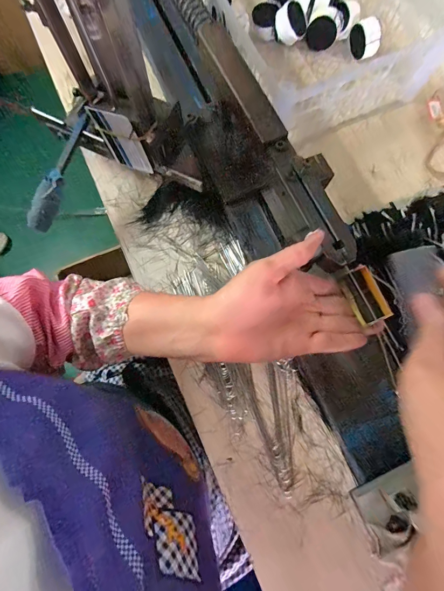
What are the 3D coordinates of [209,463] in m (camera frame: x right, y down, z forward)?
(-0.016, 0.218, 0.394)

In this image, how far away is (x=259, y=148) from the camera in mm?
420

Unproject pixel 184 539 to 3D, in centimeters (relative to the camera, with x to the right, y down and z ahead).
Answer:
(-2.9, 18.4, 22.8)

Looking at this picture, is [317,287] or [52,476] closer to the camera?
[52,476]

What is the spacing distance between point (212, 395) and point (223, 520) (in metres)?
0.162

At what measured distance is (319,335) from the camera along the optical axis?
0.883 ft

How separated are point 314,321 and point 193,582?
0.697 feet

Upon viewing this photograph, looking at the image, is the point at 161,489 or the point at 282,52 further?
the point at 282,52

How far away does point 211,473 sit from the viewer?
0.395 metres

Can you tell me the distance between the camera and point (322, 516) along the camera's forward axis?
38.5 cm

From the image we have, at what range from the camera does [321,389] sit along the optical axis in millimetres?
395

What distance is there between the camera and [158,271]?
448 mm

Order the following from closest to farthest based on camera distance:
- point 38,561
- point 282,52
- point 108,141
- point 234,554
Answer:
1. point 38,561
2. point 108,141
3. point 234,554
4. point 282,52

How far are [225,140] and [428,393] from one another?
15.46 inches

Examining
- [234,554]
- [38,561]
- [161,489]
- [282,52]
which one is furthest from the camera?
[282,52]

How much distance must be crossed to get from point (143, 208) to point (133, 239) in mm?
52

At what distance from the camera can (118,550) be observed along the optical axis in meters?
0.181

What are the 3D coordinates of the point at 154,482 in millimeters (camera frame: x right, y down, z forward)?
(-57, 157, 256)

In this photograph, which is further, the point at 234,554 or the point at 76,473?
the point at 234,554

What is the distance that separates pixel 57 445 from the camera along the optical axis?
0.632ft

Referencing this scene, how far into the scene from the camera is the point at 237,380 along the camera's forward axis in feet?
1.343

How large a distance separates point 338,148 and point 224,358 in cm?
40.0

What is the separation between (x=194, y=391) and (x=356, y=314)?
237 millimetres
